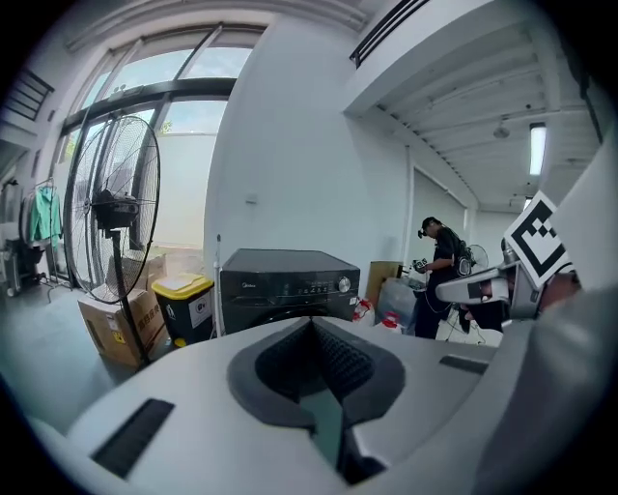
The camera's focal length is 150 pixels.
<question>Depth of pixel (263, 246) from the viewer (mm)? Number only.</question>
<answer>1204</answer>
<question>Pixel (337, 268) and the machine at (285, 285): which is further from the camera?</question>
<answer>pixel (337, 268)</answer>
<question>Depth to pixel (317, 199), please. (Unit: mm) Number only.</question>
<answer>1309</answer>
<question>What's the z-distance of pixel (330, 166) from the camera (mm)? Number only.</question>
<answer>1306</answer>
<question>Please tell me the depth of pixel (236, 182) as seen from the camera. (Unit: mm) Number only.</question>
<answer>1065</answer>
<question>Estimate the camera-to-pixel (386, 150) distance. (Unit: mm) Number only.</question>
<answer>1526</answer>
